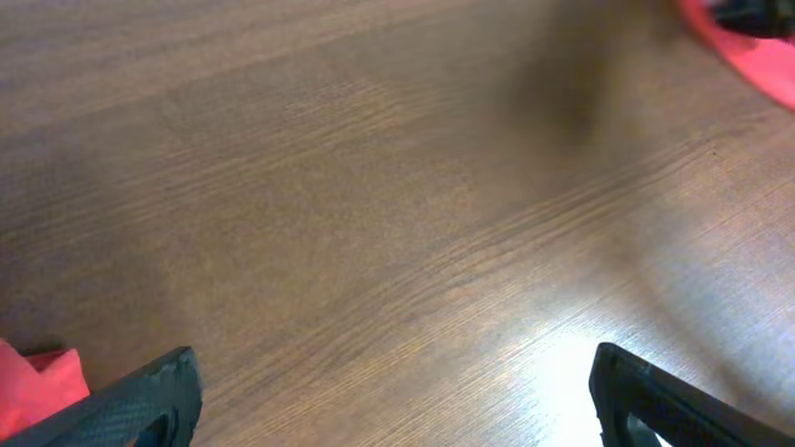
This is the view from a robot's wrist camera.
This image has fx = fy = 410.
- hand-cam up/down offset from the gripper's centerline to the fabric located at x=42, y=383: 11.0 centimeters down
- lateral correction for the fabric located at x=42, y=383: left
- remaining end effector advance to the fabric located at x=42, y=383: 9.3 centimeters
